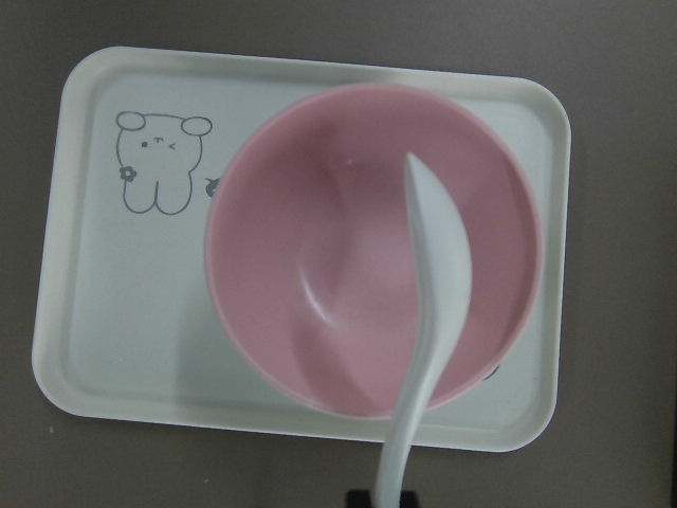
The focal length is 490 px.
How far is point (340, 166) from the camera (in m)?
0.247
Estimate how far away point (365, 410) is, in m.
0.221
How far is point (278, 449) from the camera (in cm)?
28.9
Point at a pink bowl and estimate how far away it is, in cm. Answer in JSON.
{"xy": [309, 259], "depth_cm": 26.6}
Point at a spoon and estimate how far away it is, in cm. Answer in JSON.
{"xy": [440, 242], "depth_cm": 23.0}
